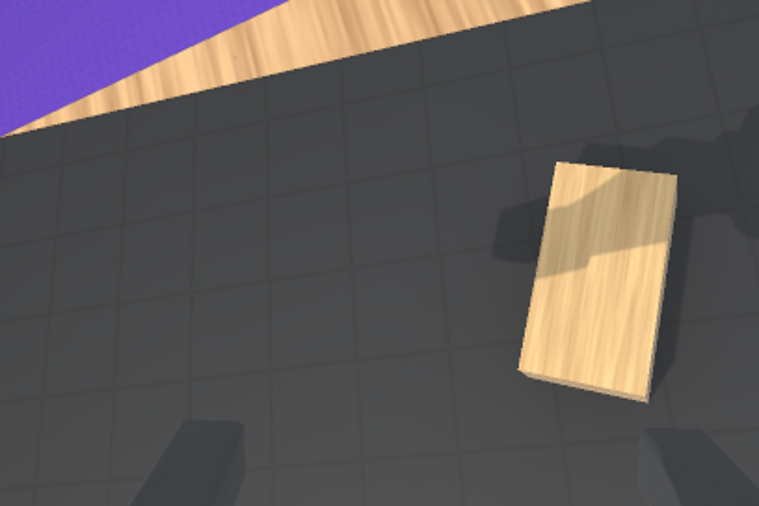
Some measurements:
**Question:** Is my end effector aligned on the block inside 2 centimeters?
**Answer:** no

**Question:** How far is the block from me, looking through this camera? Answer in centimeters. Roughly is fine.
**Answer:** 20

